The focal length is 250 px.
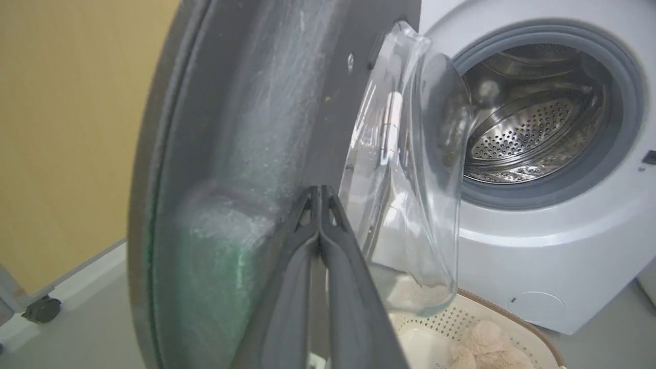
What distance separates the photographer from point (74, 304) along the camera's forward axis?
2.153 feet

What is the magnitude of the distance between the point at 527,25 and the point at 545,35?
30mm

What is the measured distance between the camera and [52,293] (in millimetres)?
681

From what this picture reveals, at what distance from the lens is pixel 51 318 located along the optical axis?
0.617 m

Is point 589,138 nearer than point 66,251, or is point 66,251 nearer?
point 589,138

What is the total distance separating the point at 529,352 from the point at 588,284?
201 mm

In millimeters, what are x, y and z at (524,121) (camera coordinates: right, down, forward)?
(538, -154, 659)

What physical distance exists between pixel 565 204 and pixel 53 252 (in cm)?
125.3

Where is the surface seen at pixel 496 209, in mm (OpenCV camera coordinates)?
(357, 67, 515)

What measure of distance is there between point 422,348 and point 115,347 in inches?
28.11

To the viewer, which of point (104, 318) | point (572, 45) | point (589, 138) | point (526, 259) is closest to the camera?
point (572, 45)

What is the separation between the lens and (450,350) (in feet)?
1.822

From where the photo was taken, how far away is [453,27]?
404 mm

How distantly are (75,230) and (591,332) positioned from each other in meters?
1.452

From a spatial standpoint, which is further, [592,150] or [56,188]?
[56,188]

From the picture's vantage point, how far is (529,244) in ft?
1.647

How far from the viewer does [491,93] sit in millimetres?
702

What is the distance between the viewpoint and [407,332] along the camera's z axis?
587 mm

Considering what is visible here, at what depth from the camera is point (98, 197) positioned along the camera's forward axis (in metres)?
0.724

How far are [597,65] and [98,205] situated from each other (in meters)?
1.187

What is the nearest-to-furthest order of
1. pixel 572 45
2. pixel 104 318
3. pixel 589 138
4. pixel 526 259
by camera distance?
pixel 572 45
pixel 589 138
pixel 526 259
pixel 104 318

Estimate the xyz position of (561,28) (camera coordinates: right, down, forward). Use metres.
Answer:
(0.349, -0.221, 0.344)
